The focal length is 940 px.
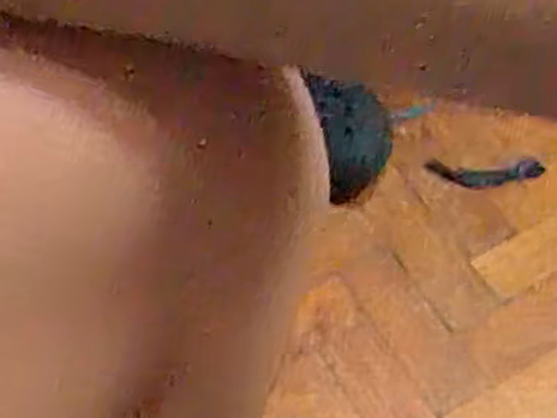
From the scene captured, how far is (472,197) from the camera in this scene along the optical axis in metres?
0.75

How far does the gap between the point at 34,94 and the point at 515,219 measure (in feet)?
1.93

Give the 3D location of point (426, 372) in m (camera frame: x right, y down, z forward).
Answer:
(0.106, 0.117, 0.671)

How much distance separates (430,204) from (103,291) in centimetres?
53.7

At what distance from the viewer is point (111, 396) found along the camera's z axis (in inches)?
9.98

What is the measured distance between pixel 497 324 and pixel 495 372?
40 millimetres

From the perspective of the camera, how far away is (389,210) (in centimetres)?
74.8

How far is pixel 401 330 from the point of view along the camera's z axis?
691 millimetres

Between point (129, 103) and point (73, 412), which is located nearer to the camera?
point (129, 103)

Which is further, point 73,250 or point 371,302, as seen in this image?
point 371,302

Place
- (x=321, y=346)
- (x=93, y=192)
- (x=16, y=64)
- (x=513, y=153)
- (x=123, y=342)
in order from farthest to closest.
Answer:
1. (x=513, y=153)
2. (x=321, y=346)
3. (x=123, y=342)
4. (x=93, y=192)
5. (x=16, y=64)

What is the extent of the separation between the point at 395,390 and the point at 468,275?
0.11 meters

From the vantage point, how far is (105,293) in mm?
236

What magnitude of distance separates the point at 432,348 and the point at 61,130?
1.697 ft

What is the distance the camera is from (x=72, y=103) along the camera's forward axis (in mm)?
201

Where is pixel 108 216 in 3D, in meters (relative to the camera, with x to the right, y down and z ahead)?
(-0.040, 0.002, 0.222)

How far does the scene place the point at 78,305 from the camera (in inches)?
9.32

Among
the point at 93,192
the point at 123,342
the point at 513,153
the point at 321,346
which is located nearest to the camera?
the point at 93,192

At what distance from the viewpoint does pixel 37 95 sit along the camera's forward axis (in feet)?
0.65

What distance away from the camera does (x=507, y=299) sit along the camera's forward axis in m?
0.70

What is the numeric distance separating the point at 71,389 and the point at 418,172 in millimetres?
547

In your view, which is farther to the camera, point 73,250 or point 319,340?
point 319,340

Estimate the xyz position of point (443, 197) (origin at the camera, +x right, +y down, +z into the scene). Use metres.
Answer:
(0.132, -0.009, 0.748)
